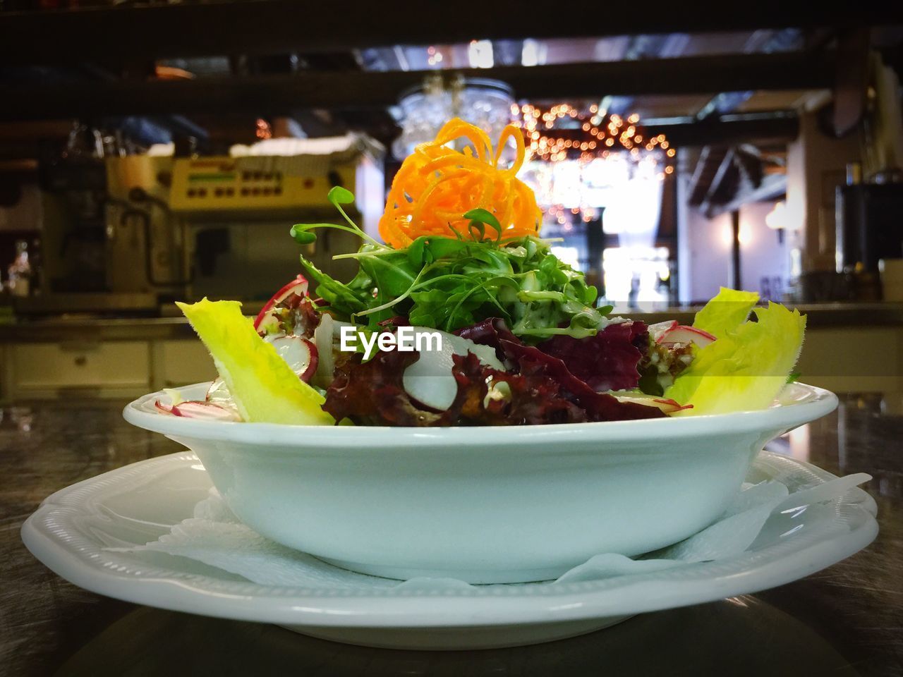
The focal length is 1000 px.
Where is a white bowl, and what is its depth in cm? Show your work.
Pixel: (481, 486)
Edge pixels: (129, 422), (834, 405)
Apparent span = sqrt((834 - 129)^2 + (422 - 405)^2) = 705 px
Real span: about 20.7 cm
Distance = focal length * real span / apparent span = 1000 * 20.7 / 705 = 29.4 cm
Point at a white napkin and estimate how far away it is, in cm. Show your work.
Pixel: (309, 570)
Edge pixels: (108, 549), (867, 479)
Apparent span = sqrt((867 - 108)^2 + (549 - 479)^2) = 762 px
Real span: about 24.7 cm
Distance = focal length * real span / apparent span = 1000 * 24.7 / 762 = 32.4 cm
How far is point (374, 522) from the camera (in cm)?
29.8
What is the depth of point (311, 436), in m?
0.28
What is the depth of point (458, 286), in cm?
39.5
